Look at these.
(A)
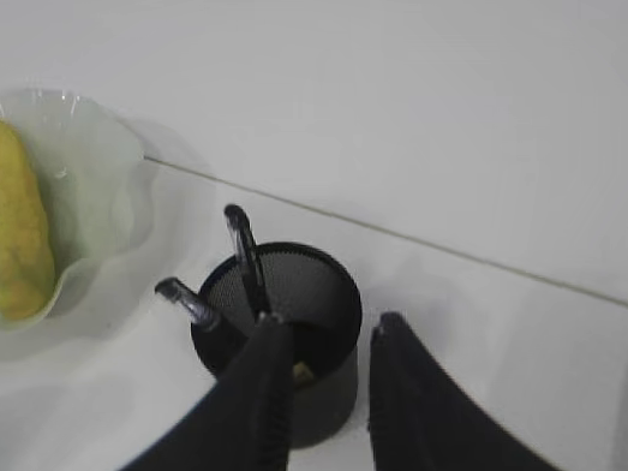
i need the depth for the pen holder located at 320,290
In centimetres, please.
roughly 33.5 cm
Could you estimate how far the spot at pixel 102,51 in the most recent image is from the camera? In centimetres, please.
roughly 57.7 cm
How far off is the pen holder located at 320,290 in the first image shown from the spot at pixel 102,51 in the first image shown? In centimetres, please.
roughly 38.4 cm
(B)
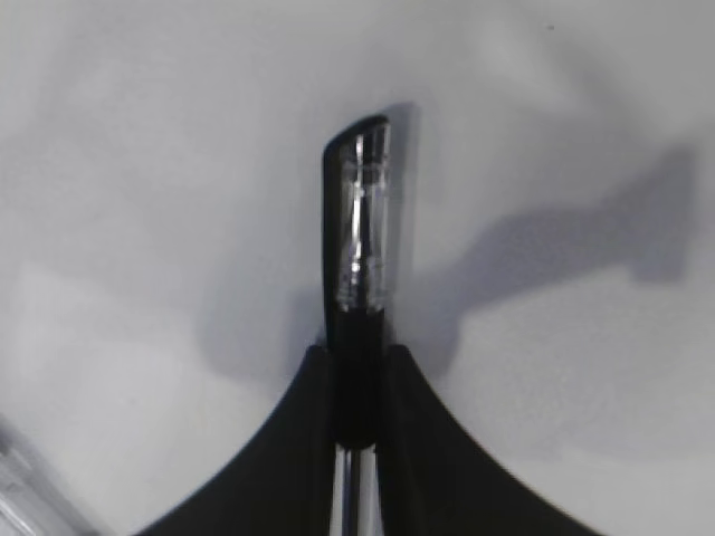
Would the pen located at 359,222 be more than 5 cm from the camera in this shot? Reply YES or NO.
YES
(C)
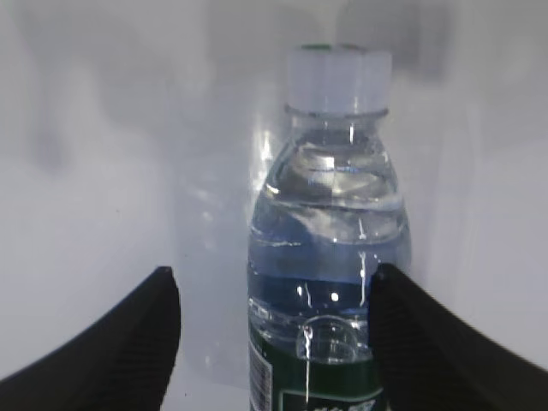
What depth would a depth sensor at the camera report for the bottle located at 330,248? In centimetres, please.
roughly 14.3 cm
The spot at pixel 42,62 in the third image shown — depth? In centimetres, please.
roughly 16.6 cm
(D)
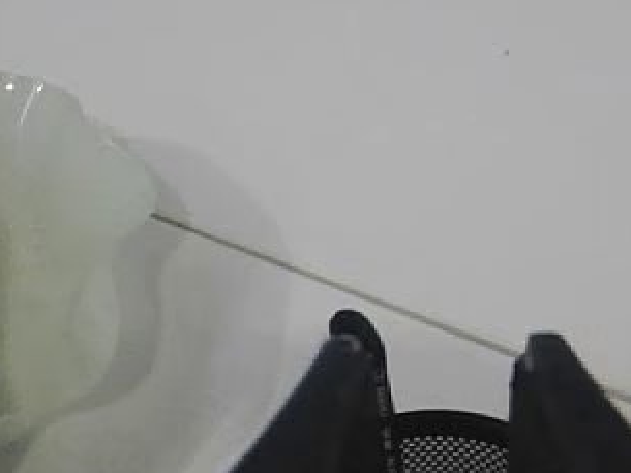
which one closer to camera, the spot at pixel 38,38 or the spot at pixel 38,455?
the spot at pixel 38,455
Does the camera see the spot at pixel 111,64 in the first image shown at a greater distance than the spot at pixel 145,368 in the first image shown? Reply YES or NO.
YES
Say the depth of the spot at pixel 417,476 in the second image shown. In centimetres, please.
roughly 7.1 cm
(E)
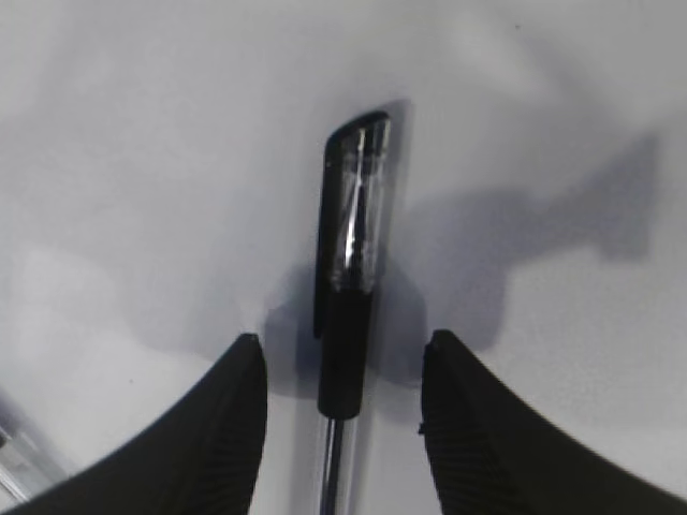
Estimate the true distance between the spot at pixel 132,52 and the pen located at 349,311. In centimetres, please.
roughly 7.0 cm
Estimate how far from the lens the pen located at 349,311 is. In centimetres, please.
roughly 11.4 cm
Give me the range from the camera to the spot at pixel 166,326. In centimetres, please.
roughly 12.4 cm
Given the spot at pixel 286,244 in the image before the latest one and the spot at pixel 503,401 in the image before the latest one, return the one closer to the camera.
the spot at pixel 503,401 in the image before the latest one
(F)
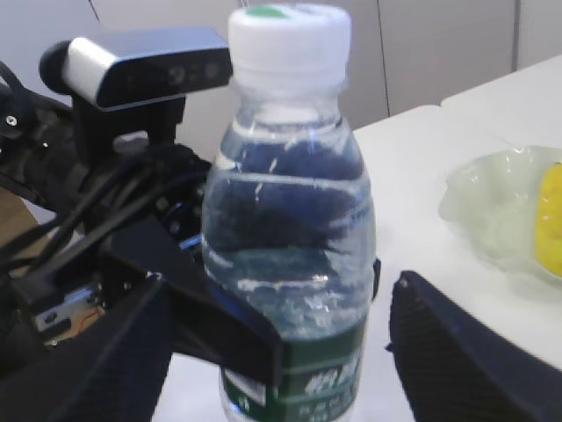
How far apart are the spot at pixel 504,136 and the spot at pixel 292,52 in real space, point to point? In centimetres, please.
roughly 67.0 cm
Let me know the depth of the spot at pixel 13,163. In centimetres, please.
roughly 27.3 cm
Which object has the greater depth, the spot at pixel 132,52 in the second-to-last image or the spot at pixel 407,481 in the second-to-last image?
the spot at pixel 407,481 in the second-to-last image
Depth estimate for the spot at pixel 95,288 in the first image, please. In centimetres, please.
roughly 42.4 cm
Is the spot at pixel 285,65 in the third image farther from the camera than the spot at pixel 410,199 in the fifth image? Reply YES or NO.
YES
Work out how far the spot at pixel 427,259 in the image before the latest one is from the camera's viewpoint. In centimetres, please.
roughly 11.9 cm
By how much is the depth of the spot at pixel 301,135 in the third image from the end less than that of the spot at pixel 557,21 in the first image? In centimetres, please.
9.4 cm
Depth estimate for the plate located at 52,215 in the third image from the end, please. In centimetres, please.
roughly 40.8 cm
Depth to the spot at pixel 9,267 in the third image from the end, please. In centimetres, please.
roughly 41.2 cm
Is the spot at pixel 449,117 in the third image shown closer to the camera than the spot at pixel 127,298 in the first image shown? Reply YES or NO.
YES
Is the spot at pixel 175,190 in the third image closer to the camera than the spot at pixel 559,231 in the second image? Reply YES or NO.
NO
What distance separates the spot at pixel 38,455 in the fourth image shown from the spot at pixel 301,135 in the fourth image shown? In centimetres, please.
roughly 17.4 cm
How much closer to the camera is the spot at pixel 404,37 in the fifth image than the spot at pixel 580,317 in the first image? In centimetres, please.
27.3 cm
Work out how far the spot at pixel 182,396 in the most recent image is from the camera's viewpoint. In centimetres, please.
roughly 45.2 cm
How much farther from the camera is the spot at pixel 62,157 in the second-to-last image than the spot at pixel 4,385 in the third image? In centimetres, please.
4.9 cm
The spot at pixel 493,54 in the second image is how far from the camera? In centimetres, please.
roughly 10.5 cm
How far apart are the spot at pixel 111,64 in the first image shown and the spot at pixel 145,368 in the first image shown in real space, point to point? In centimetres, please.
roughly 31.7 cm
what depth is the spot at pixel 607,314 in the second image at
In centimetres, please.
roughly 11.9 cm
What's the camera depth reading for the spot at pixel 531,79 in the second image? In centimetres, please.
roughly 10.6 cm
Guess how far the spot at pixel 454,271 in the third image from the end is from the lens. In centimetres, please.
roughly 39.4 cm
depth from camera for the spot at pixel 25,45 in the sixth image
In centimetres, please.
roughly 112.0 cm
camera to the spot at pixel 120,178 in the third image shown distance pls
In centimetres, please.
roughly 18.3 cm
